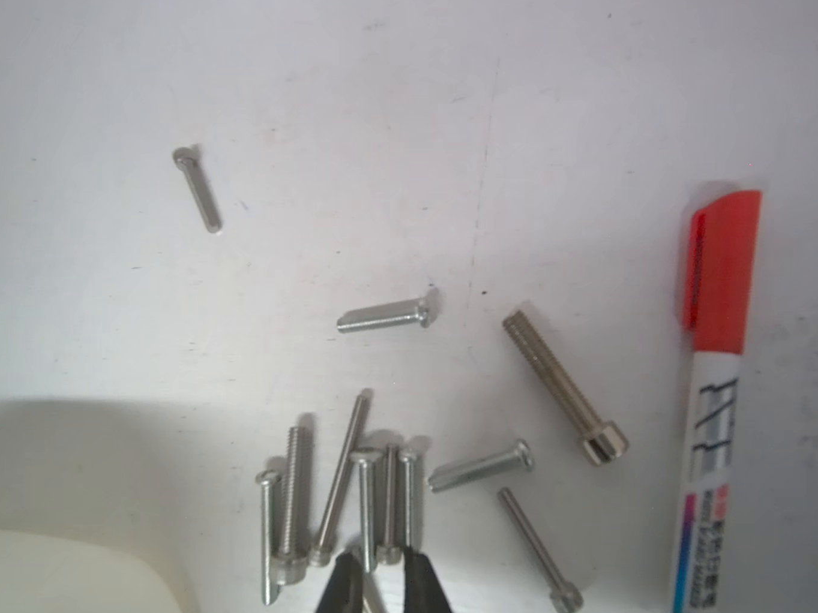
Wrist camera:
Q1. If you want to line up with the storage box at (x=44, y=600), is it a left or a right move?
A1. Left.

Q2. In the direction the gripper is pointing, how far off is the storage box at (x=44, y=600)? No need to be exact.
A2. 10 mm.

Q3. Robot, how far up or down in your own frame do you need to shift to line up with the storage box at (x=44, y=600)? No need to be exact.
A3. Down: 24 mm.

